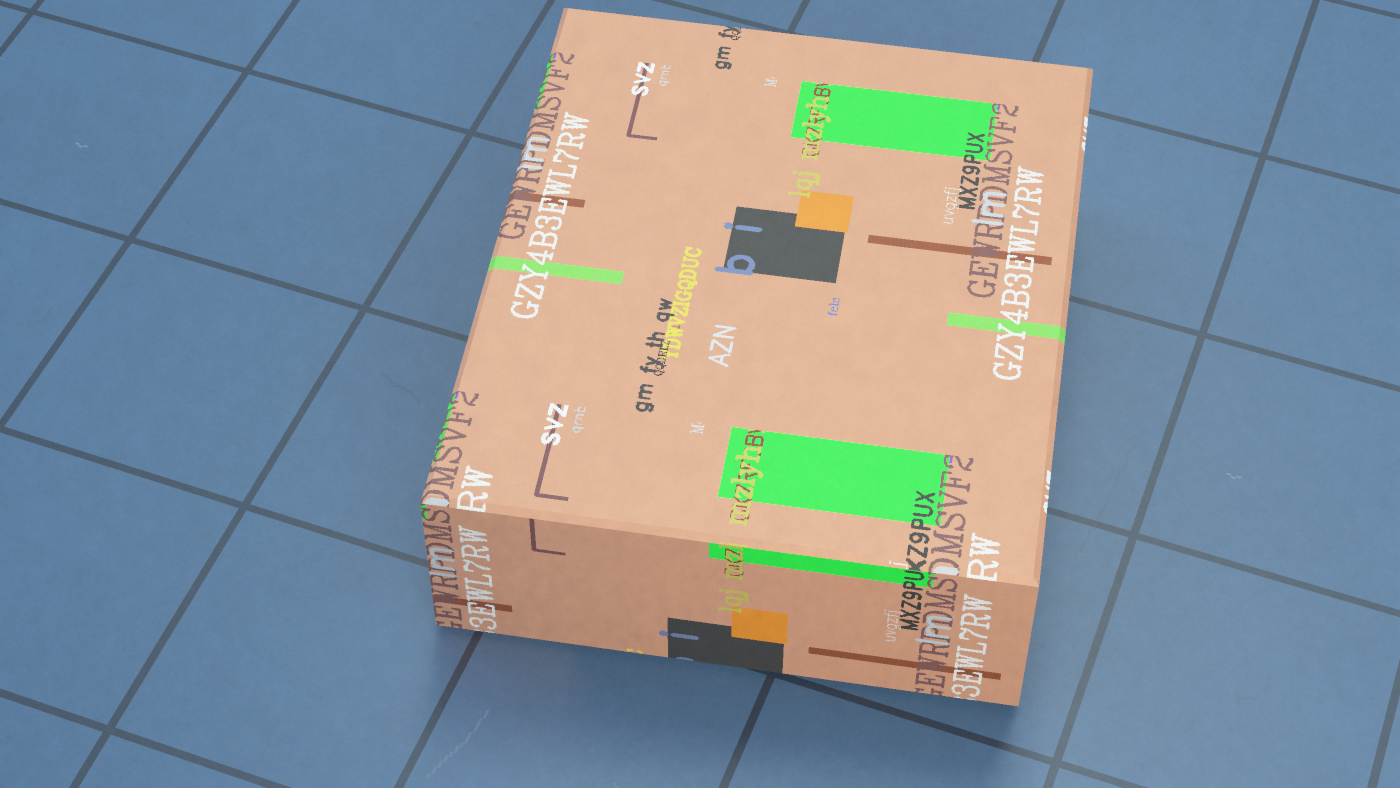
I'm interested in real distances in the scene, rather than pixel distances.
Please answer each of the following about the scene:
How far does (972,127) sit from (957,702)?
0.078 metres

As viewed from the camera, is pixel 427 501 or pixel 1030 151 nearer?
pixel 427 501

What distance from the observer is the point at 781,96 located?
0.362 metres

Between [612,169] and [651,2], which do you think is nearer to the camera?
[612,169]

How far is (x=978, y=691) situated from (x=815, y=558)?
31 millimetres

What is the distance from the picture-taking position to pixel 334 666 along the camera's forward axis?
1.102ft

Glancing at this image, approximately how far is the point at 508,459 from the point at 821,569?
40mm

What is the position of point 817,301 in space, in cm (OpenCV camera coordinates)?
(1.5, -1.2, 33.8)

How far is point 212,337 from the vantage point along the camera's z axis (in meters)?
0.370

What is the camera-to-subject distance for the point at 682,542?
0.316 metres

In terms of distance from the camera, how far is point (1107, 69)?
404mm

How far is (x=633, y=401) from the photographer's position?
32.8cm

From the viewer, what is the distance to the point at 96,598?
34.2 centimetres

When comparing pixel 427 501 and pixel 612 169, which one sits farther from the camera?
pixel 612 169

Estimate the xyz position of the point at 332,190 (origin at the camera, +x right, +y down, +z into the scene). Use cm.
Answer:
(-5.3, -2.9, 38.8)

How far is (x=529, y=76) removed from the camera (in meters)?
0.403

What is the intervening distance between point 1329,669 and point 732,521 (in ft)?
0.262
